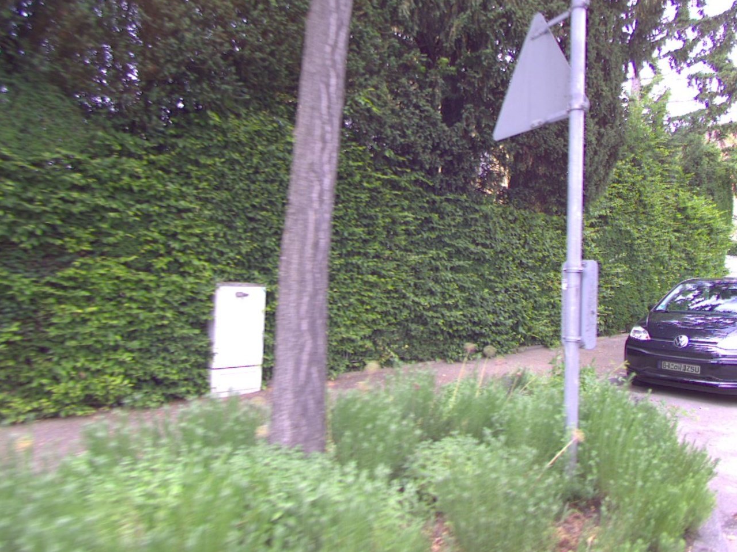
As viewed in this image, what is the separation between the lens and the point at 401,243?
756cm

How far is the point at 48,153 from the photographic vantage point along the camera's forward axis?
468 cm

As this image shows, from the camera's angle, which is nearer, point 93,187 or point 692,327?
point 93,187

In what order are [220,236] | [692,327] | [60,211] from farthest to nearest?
[692,327]
[220,236]
[60,211]

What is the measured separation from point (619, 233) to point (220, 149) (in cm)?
858

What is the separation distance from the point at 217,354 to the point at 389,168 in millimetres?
3090

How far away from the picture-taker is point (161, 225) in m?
5.35

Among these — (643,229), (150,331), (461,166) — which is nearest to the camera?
(150,331)

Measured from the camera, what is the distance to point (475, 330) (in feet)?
28.2

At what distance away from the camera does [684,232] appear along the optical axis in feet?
43.4

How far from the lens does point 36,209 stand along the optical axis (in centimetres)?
459

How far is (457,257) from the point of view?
8263 millimetres

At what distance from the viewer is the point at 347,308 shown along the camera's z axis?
7.06m

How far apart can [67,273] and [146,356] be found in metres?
1.05

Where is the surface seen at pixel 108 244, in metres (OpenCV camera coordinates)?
(-2.33, -0.27, 5.08)

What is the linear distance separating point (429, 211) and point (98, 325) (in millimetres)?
4410

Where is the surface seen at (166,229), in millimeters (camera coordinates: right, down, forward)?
(-1896, -421, 5331)

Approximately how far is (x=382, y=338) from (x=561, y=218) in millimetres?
4354

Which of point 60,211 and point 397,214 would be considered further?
point 397,214

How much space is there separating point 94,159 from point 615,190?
997cm

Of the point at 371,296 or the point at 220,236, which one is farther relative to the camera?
the point at 371,296

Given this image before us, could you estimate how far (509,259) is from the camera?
9.03 metres

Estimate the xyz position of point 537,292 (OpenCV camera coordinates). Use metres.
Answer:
(2.83, 0.27, 9.63)
